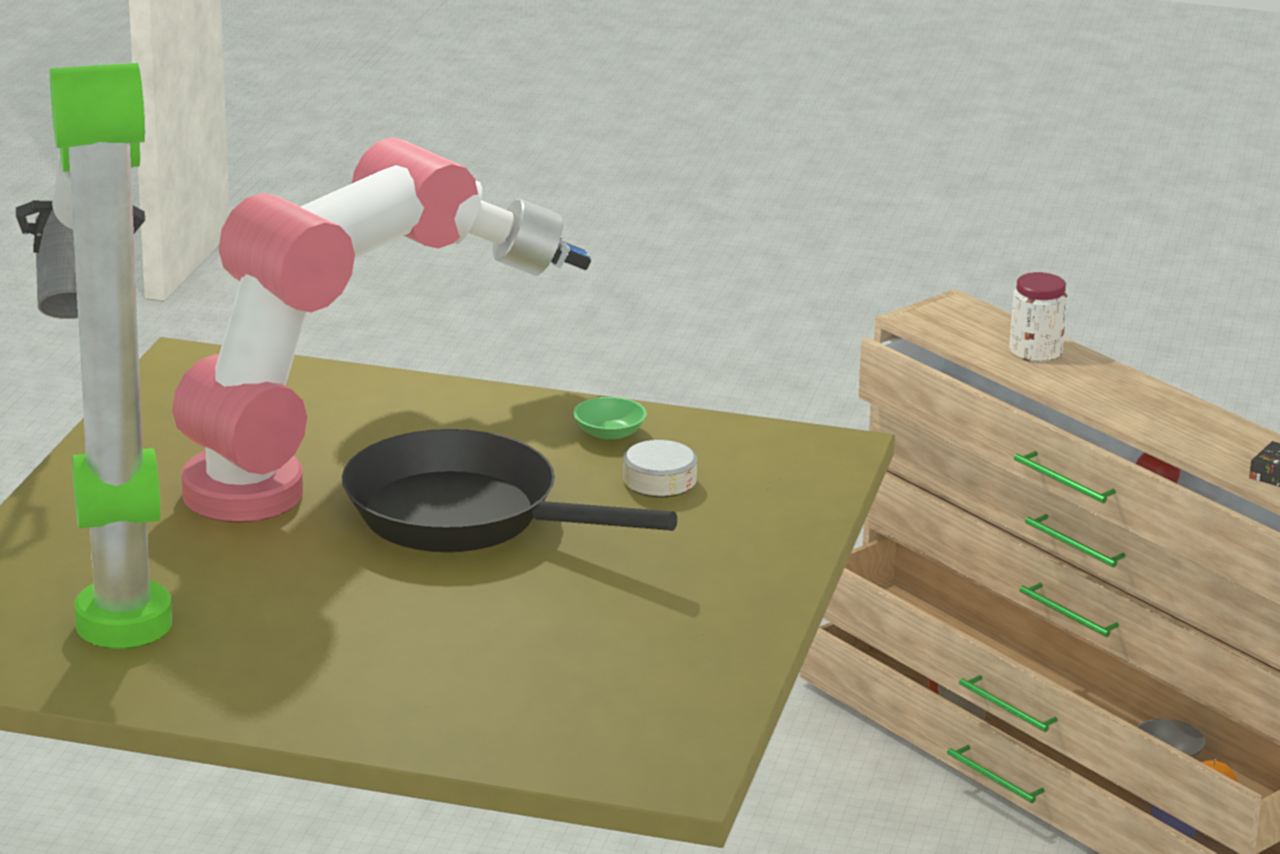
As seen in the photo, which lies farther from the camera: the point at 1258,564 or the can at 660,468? the point at 1258,564
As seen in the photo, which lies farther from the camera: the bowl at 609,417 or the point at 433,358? the point at 433,358
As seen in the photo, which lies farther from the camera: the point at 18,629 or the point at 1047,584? the point at 1047,584
